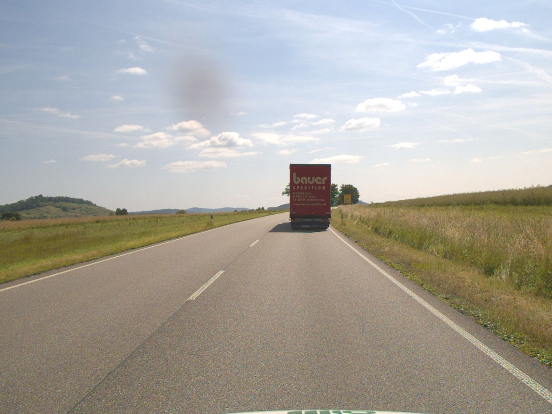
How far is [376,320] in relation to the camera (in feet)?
25.1

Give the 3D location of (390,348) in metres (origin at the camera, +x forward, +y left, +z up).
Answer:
(5.99, -1.24, -1.47)

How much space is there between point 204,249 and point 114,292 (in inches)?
379

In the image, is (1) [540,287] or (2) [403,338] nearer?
(2) [403,338]

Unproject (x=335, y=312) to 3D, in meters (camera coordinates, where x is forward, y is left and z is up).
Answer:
(8.15, -0.87, -1.48)

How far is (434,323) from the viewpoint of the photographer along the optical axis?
7.37 meters

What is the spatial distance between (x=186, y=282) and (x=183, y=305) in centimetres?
286

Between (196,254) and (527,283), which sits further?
(196,254)

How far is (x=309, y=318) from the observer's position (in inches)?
302

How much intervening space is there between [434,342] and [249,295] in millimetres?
4026

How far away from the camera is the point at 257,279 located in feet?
38.6

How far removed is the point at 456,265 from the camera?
567 inches

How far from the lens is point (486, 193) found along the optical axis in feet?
144

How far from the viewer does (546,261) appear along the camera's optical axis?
33.7 feet

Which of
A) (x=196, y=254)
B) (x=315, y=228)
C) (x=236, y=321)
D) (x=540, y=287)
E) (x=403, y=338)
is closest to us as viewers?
(x=403, y=338)

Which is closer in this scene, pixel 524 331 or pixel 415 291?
pixel 524 331

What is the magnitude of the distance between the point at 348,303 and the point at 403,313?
1110mm

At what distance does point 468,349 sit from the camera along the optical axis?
6.10 meters

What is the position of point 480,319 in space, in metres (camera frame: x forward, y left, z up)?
(7.72, -2.88, -1.51)

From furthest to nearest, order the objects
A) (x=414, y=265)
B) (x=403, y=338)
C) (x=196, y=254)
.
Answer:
(x=196, y=254)
(x=414, y=265)
(x=403, y=338)

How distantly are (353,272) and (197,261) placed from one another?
495cm

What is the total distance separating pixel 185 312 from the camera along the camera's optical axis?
8188 millimetres

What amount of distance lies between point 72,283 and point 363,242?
14159 millimetres
